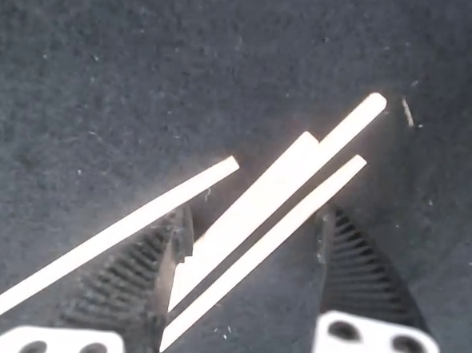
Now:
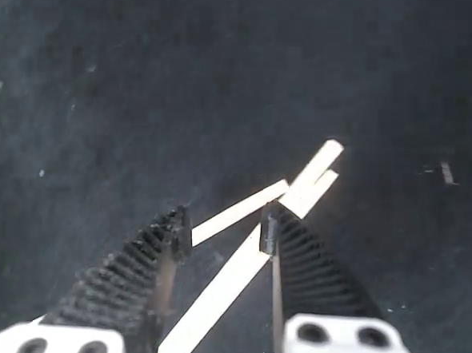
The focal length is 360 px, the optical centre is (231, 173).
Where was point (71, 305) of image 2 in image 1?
on the gripper
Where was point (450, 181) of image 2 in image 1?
[413, 125]
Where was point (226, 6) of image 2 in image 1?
out of view
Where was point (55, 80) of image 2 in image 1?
out of view
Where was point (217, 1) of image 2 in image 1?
out of view
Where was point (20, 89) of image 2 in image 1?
out of view
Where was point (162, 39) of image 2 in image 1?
out of view
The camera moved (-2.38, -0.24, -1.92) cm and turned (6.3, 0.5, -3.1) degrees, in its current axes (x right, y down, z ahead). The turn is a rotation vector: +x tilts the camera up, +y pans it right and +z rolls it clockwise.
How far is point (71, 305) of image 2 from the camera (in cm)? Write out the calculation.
Match in image 1: it moves with the camera, so can't triangulate
Depth: about 8.6 cm
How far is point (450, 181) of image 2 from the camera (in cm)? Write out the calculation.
Match in image 1: (413, 125)
Lens distortion: small
Without the rotation = (413, 125) rotated by (-6.3, -0.5, 3.1) degrees = (409, 175)
Disparity in x = 409 - 450 = -41 px
Pixels from centre = 409 - 231 = 178 px
Depth = (focal length * move right - pixels from centre * move ahead) / disparity = (360 * (-2.38) - 178 * (-1.92)) / (-41) = (-856.8 - (-341.76)) / (-41) = -515.04 / (-41) = 12.6 cm
